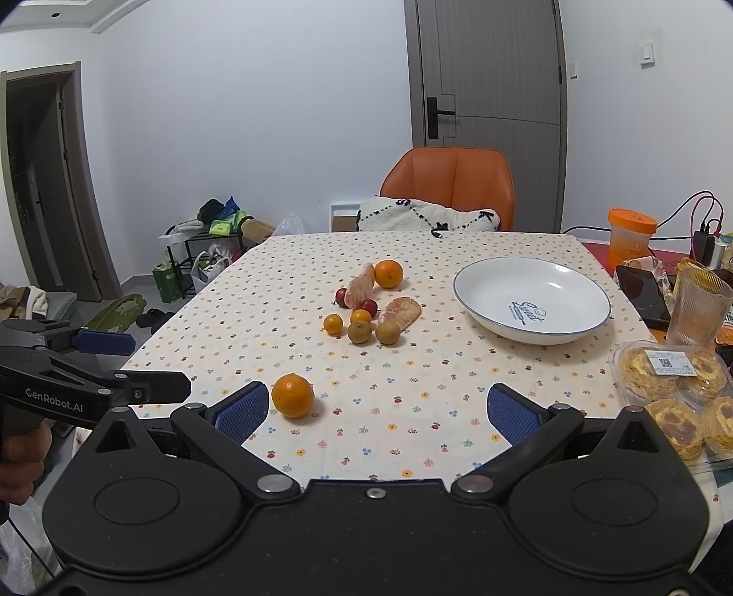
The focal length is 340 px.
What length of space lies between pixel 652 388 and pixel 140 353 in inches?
23.92

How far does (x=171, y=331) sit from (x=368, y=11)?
192.6 centimetres

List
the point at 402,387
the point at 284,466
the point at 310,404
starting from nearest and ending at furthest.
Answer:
the point at 284,466 → the point at 310,404 → the point at 402,387

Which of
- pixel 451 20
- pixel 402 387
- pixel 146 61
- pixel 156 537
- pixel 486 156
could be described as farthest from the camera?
pixel 146 61

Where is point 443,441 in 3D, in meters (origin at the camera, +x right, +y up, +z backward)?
(0.055, -0.114, -0.265)

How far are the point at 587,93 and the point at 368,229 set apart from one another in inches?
52.18

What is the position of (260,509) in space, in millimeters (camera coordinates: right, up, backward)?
(-20, -35, -49)

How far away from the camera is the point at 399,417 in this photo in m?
0.293

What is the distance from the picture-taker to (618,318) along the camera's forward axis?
1.269 ft

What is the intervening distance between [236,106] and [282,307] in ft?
6.181

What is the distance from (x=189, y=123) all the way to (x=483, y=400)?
2.373 meters

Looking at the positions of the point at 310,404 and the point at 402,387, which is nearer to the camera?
the point at 310,404

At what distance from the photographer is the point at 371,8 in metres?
1.373

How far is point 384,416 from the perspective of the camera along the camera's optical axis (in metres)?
0.294

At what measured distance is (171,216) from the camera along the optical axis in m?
2.133

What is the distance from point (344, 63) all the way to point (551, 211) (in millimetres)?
1470

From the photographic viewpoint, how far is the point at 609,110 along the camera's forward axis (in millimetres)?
1060

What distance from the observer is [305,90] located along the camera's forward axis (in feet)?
5.445

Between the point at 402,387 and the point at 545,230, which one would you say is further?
the point at 545,230

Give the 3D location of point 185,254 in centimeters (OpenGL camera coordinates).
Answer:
(-138.3, 36.1, -219.5)

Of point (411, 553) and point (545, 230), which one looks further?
point (545, 230)

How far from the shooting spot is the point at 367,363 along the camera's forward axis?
1.185 feet

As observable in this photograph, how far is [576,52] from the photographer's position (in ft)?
3.903
